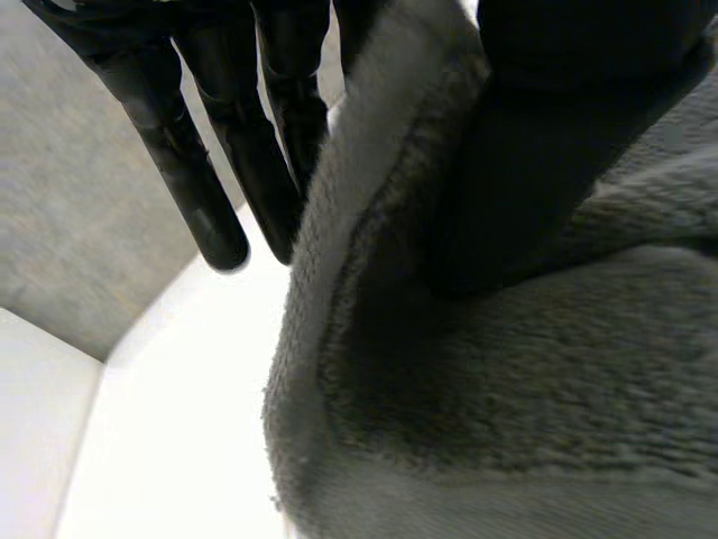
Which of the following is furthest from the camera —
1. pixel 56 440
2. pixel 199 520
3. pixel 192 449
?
pixel 56 440

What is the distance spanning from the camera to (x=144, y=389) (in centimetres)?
44.8

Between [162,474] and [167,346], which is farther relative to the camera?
[167,346]

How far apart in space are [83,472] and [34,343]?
225mm

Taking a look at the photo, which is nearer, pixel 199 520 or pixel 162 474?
pixel 199 520

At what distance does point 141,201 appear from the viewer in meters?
0.596

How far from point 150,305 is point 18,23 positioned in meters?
0.369

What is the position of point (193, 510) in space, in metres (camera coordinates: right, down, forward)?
(-0.102, 0.145, 0.266)

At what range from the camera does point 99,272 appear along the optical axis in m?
0.602

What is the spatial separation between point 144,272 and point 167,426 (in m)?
0.328

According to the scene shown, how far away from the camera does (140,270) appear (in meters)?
0.621

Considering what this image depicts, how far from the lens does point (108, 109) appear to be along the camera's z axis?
551mm

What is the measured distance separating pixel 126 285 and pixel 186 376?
0.292 m

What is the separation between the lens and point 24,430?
42.9 cm

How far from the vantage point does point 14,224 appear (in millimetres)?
550

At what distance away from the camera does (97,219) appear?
58.3cm

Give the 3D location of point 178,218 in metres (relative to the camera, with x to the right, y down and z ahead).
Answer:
(-0.256, -0.077, 0.620)

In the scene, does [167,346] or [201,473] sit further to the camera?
[167,346]

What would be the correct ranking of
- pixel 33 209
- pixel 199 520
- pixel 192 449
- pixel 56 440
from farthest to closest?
pixel 33 209, pixel 56 440, pixel 192 449, pixel 199 520

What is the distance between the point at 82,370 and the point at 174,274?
0.170 metres

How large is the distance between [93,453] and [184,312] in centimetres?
16.6

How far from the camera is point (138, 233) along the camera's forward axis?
607 millimetres

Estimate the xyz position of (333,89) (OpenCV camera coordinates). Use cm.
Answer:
(-3.9, -27.2, 64.8)
